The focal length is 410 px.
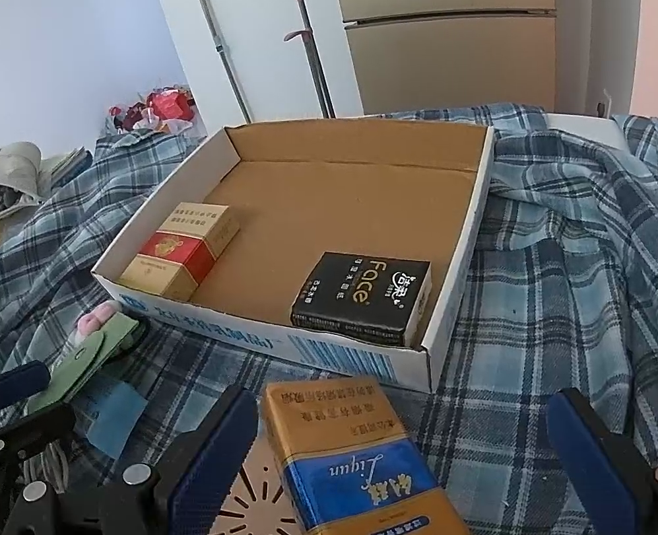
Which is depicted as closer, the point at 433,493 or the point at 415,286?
the point at 433,493

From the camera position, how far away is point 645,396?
0.419 ft

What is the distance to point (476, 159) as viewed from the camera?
0.276 m

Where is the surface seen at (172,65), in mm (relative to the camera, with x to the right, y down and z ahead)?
(-1397, -1699, 2983)

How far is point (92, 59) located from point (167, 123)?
2.825 feet

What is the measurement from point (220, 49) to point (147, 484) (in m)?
1.812

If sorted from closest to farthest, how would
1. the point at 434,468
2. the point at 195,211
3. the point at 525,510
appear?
the point at 525,510, the point at 434,468, the point at 195,211

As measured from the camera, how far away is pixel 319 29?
138.7cm

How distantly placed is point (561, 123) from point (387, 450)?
0.342 metres

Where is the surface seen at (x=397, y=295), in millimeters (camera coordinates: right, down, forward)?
(34, 14, 197)

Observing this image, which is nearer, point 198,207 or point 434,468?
point 434,468

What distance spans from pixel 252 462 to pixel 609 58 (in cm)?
142.4

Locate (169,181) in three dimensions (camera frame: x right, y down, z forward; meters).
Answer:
(-0.135, -0.071, 0.318)

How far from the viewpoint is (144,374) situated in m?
0.235

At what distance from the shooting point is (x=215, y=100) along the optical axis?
1.740 meters

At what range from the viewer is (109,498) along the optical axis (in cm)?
6.5

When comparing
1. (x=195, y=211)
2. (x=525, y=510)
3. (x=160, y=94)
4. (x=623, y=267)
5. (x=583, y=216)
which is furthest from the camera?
(x=160, y=94)

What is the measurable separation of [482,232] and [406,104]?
88.9 cm

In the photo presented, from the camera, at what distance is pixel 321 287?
0.703 ft

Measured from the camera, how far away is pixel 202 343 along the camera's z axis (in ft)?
0.795

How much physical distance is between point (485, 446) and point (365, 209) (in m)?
0.181

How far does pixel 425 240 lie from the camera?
0.814 feet
